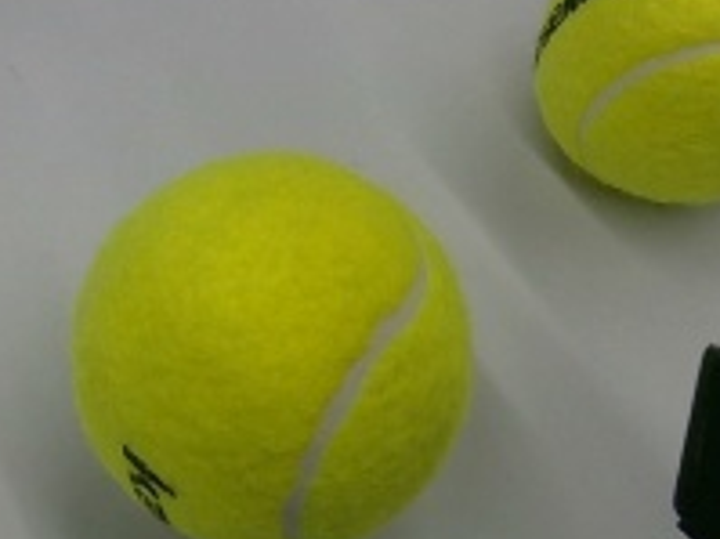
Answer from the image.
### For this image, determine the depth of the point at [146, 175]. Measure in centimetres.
18.5

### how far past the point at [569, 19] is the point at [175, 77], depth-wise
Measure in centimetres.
2.7

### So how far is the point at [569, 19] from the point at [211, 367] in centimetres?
11.6

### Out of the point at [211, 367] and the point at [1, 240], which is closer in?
point at [211, 367]

